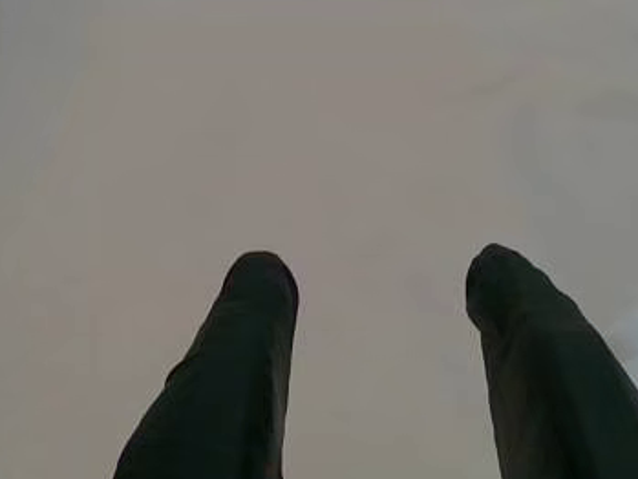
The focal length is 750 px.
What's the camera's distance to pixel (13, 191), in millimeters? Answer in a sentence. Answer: The z-distance from the camera to pixel (13, 191) is 395 millimeters.
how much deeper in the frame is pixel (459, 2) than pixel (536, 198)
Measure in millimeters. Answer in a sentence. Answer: Pixel (459, 2) sits deeper in the scene than pixel (536, 198), by 138 millimeters.
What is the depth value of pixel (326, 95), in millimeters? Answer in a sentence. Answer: The picture puts pixel (326, 95) at a depth of 419 millimeters.
